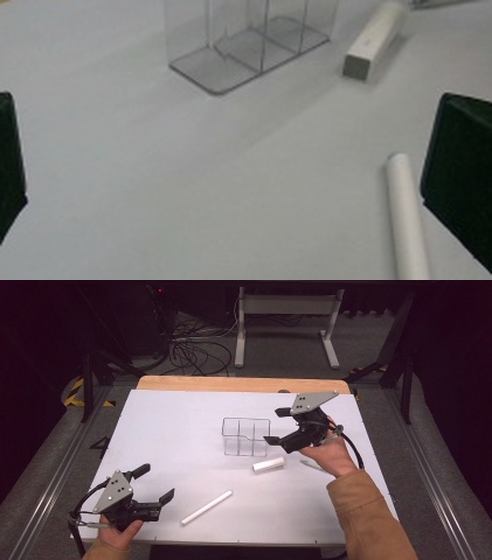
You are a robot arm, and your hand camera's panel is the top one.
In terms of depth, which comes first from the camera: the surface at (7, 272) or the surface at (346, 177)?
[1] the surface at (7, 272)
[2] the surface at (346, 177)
1
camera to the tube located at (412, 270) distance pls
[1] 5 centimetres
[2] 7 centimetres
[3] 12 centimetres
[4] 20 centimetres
4
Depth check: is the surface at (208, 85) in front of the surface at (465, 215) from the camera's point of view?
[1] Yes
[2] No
2
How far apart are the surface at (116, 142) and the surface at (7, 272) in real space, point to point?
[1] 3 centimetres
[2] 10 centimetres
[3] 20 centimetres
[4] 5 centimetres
2
